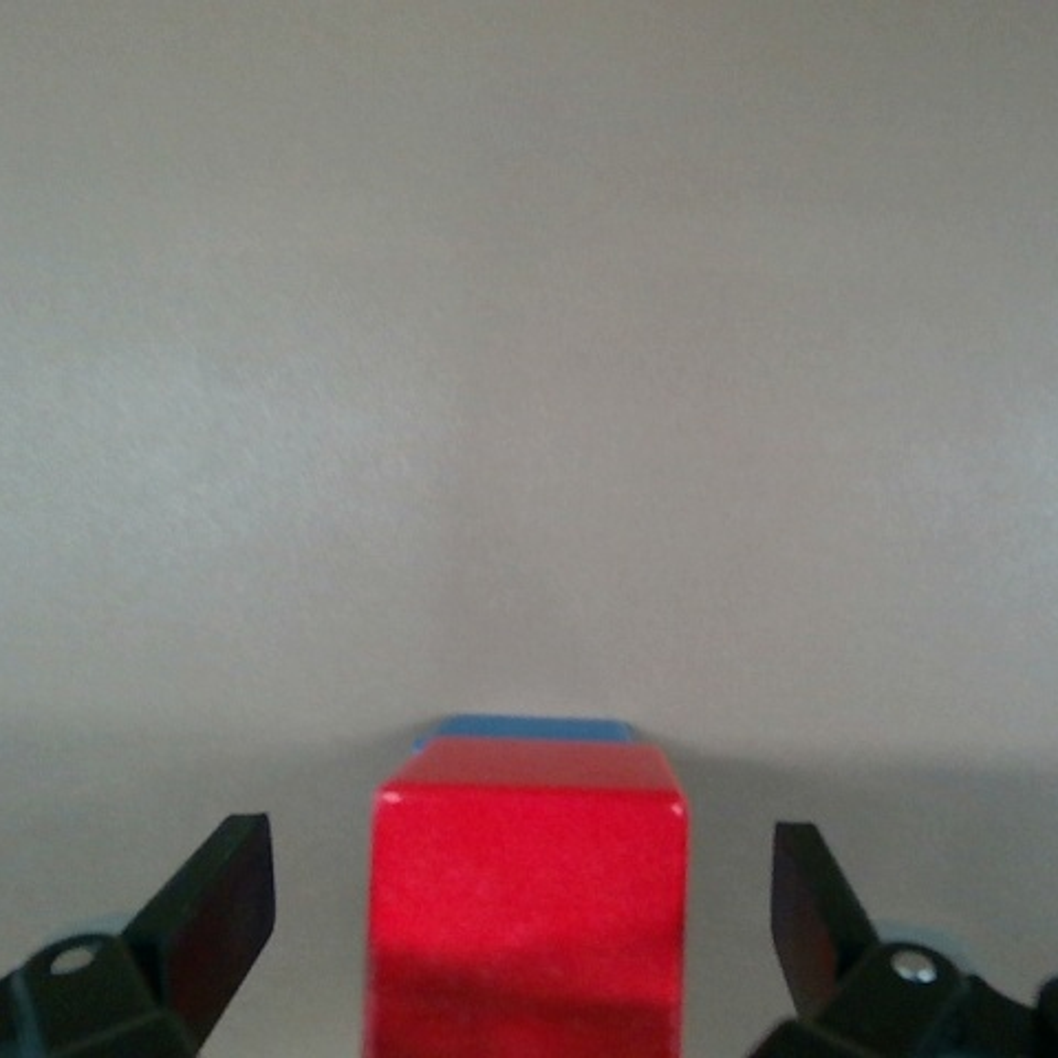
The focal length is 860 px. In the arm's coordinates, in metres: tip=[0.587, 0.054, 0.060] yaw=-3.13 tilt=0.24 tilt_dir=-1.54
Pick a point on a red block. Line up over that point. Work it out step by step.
Red block: at (530, 918)
Where the gripper would land: (531, 843)
Error right in the image ~ 0.002 m
Error up in the image ~ -0.005 m
Image right, in the arm's axes = (cos(yaw), sin(yaw)) = (cos(-3.13), sin(-3.13)) = (-1.000, -0.012)
Image up, in the arm's axes = (-sin(yaw), cos(yaw)) = (0.012, -1.000)
Move = error right * image right + error up * image up = 0.002 * (-1.000, -0.012) + (-0.005) * (0.012, -1.000) = (-0.002, 0.005) m
Goal = tip + move = (0.587, 0.054) + (-0.002, 0.005) = (0.585, 0.059) m
Length of the move = sqrt((-0.002)**2 + 0.005**2) = 0.005 m
Lined up before moving (within 0.02 m)? 0.005 < 0.02, so yes
